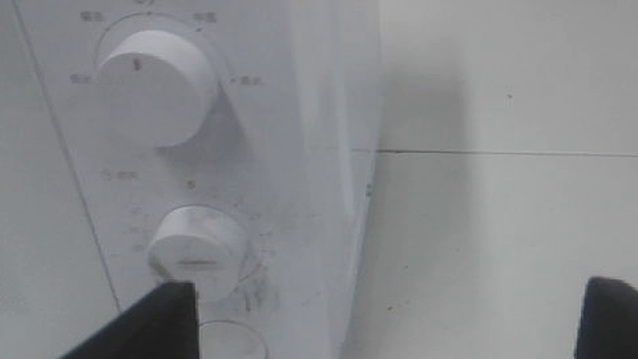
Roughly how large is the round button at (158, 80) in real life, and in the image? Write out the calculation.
Actual span ≈ 3.9 cm
Edges: (123, 133), (187, 38)
Apparent span = √((187 - 123)² + (133 - 38)²) = 115 px
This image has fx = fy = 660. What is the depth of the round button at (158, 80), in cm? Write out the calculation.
Distance = focal length · actual span / apparent span = 660 · 3.9 / 115 = 22.4 cm
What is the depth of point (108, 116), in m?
0.225
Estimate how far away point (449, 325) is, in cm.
37.7
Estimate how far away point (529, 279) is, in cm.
40.8
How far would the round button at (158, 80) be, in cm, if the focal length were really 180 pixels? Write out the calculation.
Distance = focal length · actual span / apparent span = 180 · 3.9 / 115 = 6.1 cm
